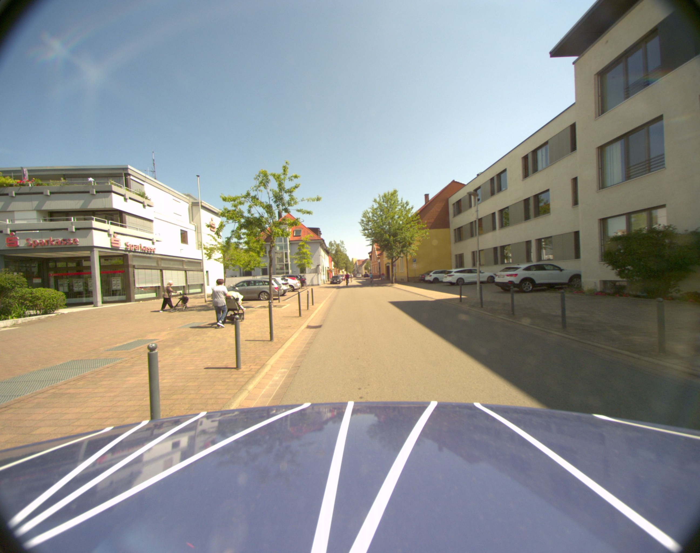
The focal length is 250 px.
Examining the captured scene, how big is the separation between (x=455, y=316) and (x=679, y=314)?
568cm

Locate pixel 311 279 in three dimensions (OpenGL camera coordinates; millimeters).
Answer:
(-5999, -89, -36977)

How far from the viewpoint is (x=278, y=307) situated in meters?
13.5

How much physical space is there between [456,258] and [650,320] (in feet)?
85.9

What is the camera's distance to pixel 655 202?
30.0 feet

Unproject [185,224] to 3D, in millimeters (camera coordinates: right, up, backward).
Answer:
(-15715, 5156, -23251)

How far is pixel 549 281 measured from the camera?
42.8 feet

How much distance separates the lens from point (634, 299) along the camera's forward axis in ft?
29.8

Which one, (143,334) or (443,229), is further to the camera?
(443,229)

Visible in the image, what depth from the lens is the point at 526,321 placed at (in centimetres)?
735

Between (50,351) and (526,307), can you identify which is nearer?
(50,351)

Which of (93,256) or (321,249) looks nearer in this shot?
(93,256)

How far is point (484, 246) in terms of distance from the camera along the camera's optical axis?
2510 centimetres

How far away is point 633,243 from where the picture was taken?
8.27m

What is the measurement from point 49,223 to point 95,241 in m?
5.85

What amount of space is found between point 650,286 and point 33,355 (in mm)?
17908

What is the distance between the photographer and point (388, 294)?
59.5 ft

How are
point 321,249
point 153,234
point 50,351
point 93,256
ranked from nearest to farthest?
point 50,351
point 93,256
point 153,234
point 321,249

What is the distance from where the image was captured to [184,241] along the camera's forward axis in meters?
24.5

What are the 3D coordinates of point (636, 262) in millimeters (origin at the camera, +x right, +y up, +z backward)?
(9712, 564, -8370)

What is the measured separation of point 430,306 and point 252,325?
782cm

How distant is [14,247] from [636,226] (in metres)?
30.5

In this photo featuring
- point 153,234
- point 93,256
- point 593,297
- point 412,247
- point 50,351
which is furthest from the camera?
point 412,247
